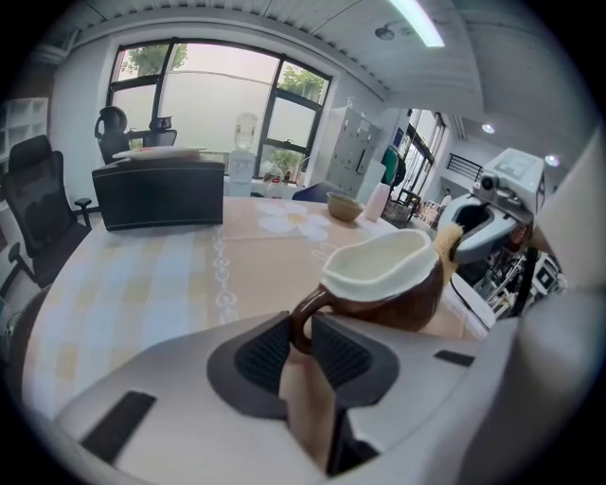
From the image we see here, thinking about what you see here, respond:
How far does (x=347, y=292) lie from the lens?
0.318 ft

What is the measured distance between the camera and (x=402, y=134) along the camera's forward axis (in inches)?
96.88

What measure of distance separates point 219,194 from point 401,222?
3437 millimetres

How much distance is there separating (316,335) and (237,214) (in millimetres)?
245

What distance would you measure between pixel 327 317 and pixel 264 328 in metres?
0.043

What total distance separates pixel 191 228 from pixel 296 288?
0.593 feet

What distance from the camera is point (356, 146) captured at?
1.921 m

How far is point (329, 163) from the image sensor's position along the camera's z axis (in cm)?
194.3

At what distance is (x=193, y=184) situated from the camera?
162mm

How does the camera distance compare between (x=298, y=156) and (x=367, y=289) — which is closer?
(x=367, y=289)

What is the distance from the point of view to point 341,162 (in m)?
2.002

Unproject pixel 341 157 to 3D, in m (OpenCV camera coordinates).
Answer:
(0.622, -1.288, 1.954)

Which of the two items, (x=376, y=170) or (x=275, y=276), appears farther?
(x=376, y=170)

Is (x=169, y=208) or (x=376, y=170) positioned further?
(x=376, y=170)

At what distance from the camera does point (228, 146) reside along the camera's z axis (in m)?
1.888

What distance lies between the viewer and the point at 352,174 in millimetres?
2191

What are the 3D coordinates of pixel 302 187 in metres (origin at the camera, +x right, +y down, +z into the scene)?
(0.034, -0.983, 2.460)

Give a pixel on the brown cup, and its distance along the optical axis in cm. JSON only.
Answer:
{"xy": [383, 284], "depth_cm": 8.8}
